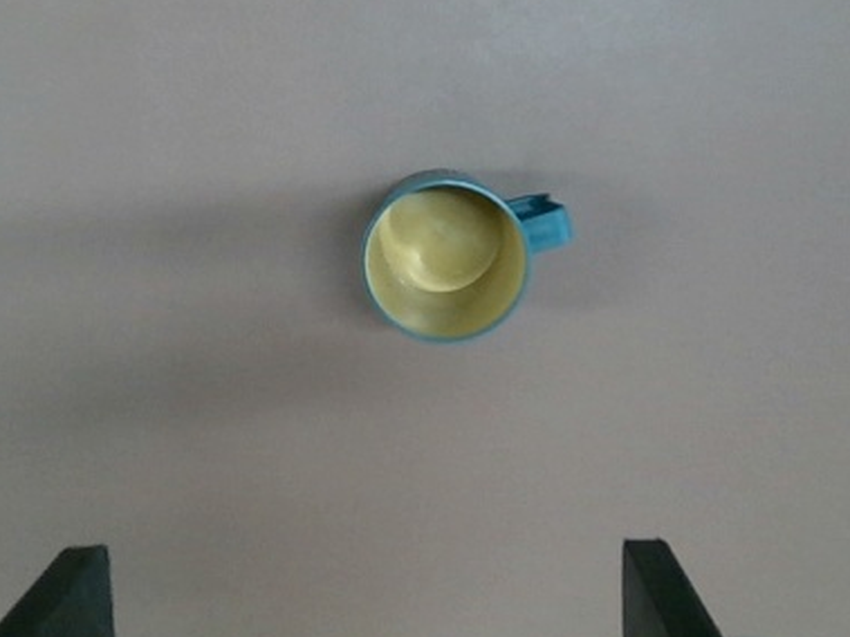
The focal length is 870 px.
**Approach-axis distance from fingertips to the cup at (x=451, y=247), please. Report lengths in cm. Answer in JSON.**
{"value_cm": 36.0}

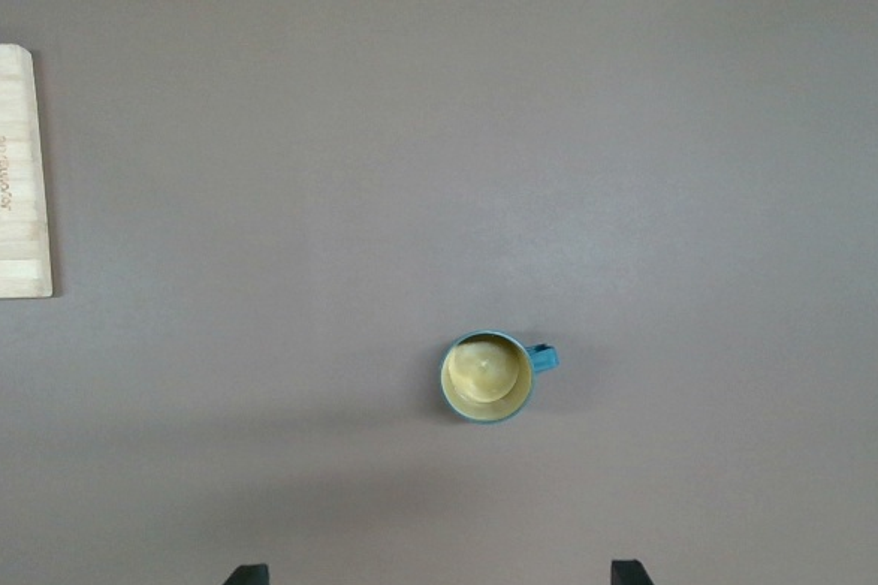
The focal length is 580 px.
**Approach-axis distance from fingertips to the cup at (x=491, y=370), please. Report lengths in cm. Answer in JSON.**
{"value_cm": 43.4}

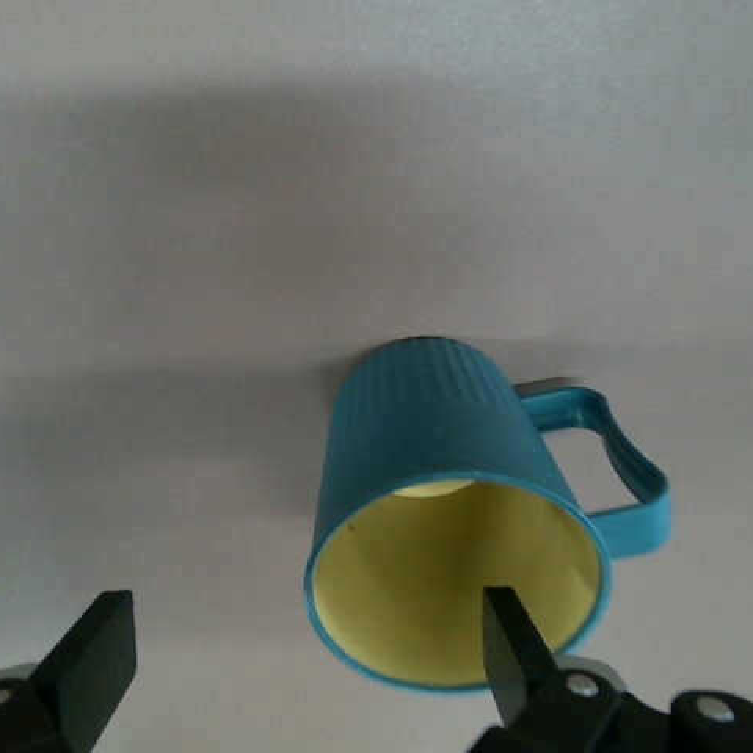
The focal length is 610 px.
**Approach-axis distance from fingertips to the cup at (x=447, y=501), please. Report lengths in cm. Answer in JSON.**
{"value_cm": 8.8}

